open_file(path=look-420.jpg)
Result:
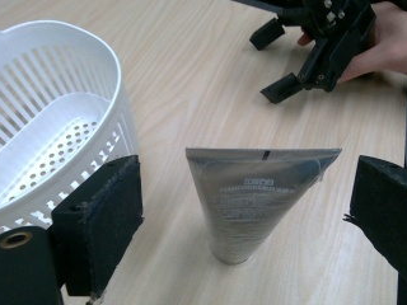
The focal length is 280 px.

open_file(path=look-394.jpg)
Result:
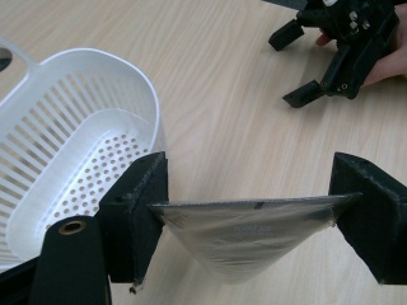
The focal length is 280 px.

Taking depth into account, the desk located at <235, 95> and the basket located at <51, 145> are 19.6 cm apart.
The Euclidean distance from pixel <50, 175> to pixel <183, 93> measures 16.2 cm.
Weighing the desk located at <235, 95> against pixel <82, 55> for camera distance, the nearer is pixel <82, 55>.
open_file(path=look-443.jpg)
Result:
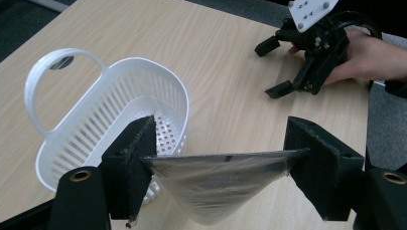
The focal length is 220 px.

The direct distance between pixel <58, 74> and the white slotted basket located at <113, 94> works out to 17.5 cm.
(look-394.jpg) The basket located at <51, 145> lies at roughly 25.4 cm from the camera.
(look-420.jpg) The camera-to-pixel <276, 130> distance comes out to 29.0 cm.
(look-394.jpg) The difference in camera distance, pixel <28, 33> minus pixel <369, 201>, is 31.2 cm.
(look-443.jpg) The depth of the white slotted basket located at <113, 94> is 26.8 cm.
